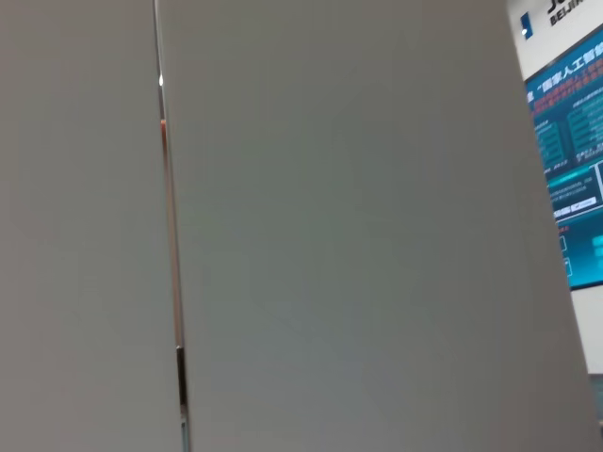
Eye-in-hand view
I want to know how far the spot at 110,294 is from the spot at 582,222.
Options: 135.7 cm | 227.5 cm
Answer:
227.5 cm
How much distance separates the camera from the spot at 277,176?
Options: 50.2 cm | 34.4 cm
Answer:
50.2 cm
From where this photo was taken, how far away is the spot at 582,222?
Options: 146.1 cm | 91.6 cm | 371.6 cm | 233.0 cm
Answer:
233.0 cm
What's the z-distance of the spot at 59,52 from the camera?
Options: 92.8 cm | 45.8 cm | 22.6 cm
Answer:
45.8 cm
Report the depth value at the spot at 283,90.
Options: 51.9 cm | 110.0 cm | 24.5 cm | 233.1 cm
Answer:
51.9 cm
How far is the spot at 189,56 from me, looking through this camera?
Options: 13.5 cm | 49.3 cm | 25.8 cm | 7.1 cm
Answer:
49.3 cm
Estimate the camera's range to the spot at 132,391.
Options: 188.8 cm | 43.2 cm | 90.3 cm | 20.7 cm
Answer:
43.2 cm
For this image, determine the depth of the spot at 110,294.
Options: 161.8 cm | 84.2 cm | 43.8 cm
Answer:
43.8 cm
